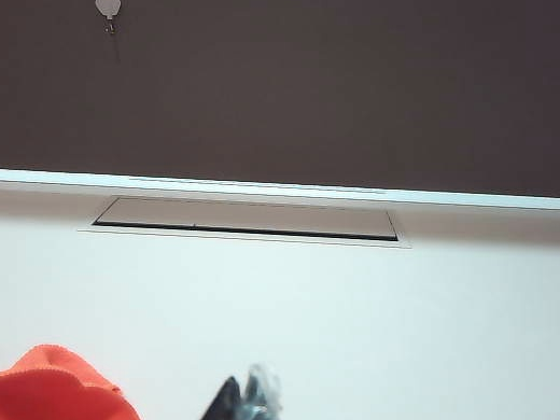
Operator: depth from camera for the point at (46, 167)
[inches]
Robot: roughly 27.6 inches
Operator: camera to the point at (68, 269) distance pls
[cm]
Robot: roughly 49.9 centimetres
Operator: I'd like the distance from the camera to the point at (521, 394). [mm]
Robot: roughly 362 millimetres
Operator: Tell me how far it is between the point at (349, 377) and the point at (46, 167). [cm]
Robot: roughly 53.9 centimetres
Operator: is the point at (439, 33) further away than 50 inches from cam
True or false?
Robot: false
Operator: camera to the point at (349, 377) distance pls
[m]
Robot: roughly 0.371 metres
